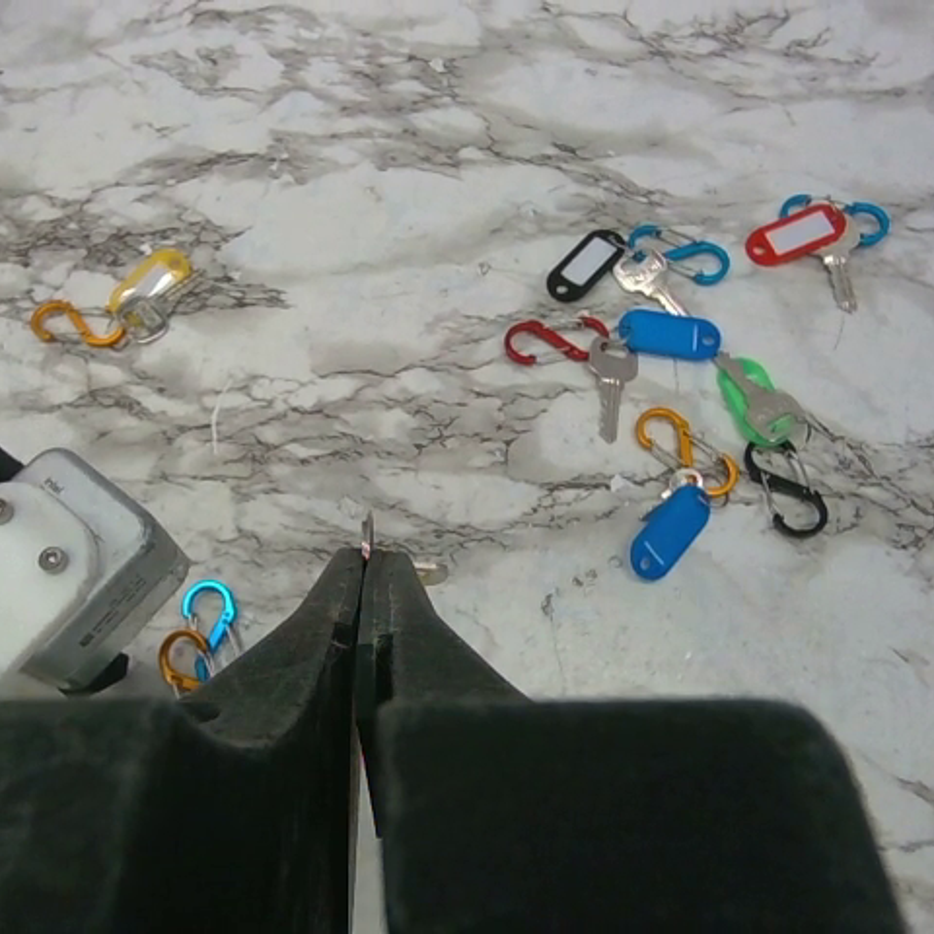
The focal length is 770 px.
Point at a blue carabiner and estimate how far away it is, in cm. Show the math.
Location: (683, 248)
Edges: (635, 228), (725, 273)
Apparent size = √((725 − 635)² + (273 − 228)²) = 101 px
Physical size ≈ 5.1 cm
Distance from the camera = focal length × physical size ÷ apparent size = 770 × 5.1 ÷ 101 = 38.9 cm
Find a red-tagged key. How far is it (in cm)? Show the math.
Location: (792, 238)
Edges: (749, 256), (843, 215)
Apparent size = √((843 − 749)² + (256 − 215)²) = 103 px
Physical size ≈ 5.0 cm
Distance from the camera = focal length × physical size ÷ apparent size = 770 × 5.0 ÷ 103 = 37.4 cm
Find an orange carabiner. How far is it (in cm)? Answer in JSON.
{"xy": [43, 310], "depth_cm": 40.8}
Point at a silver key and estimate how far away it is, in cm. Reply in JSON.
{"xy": [615, 364], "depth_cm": 36.8}
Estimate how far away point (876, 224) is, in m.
0.39
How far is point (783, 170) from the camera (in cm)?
40.9
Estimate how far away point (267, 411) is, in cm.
37.6
